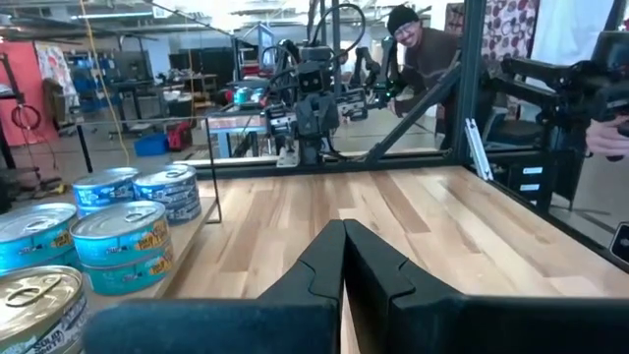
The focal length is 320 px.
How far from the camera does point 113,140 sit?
413.2 cm

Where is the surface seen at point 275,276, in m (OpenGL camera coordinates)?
(-0.051, -0.120, -0.395)

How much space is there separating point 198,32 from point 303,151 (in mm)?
3973

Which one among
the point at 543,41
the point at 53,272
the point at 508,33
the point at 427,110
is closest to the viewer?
the point at 53,272

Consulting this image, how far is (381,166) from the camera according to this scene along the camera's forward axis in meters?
0.76

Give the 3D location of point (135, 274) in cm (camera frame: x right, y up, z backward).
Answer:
(-17.4, -9.1, -30.4)

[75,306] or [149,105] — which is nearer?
[75,306]

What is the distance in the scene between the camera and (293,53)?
0.62 metres

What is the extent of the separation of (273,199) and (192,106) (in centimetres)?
401.6

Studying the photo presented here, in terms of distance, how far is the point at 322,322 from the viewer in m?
0.04

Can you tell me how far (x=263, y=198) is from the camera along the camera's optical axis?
64.0 centimetres

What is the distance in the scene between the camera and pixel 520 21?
2365 mm

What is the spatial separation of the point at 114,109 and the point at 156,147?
26.72 inches

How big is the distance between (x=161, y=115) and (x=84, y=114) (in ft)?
3.20

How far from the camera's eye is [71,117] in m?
4.04

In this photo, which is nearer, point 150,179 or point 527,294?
point 527,294

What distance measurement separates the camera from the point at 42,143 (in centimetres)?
397.4
